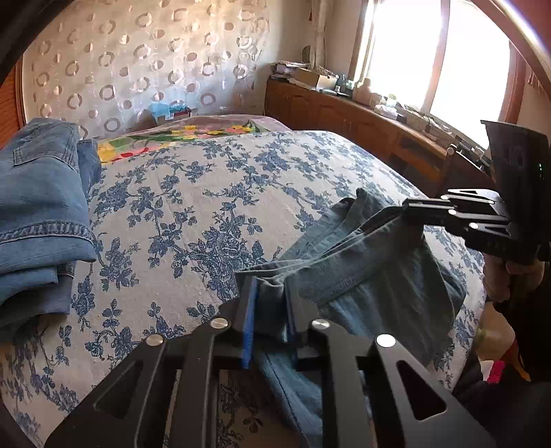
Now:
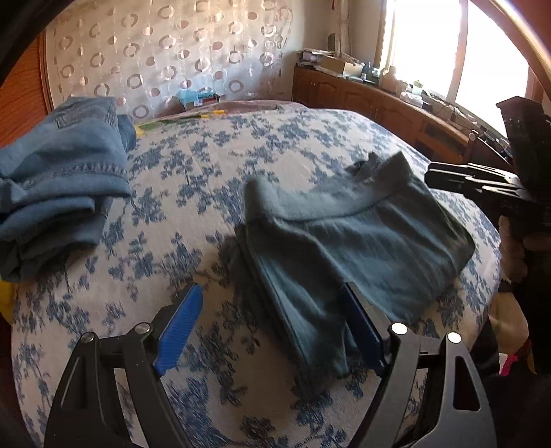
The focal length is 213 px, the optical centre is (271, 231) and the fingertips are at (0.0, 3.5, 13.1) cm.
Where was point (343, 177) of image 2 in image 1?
[331, 220]
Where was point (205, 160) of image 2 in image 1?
[177, 202]
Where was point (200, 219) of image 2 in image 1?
[178, 284]
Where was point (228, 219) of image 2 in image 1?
[209, 285]
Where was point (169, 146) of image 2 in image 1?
[137, 180]
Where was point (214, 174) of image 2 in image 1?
[188, 223]
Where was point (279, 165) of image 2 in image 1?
[260, 208]
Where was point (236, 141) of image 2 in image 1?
[211, 175]
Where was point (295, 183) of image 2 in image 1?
[280, 232]
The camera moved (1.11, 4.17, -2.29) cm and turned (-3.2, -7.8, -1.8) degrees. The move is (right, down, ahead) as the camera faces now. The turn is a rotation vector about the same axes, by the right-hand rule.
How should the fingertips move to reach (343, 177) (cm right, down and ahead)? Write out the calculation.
In image 1: (331, 220)
Lens distortion: too large to triangulate
Estimated depth ~ 22.5 cm
Right of the camera ~ 8.2 cm
Down from the camera ~ -6.1 cm
Offset = (right, down, depth) - fingertips = (8.2, -6.1, 22.5) - (0.0, 3.5, 13.1) = (8.2, -9.6, 9.4) cm
Is that point where the fingertips would close? no
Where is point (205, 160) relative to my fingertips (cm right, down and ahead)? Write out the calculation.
In image 1: (177, 202)
Lens distortion: too large to triangulate
Estimated depth ~ 23.8 cm
Right of the camera ~ -7.9 cm
Down from the camera ~ -8.5 cm
Offset = (right, down, depth) - fingertips = (-7.9, -8.5, 23.8) - (0.0, 3.5, 13.1) = (-7.9, -12.0, 10.7) cm
Is that point where the fingertips would close? no
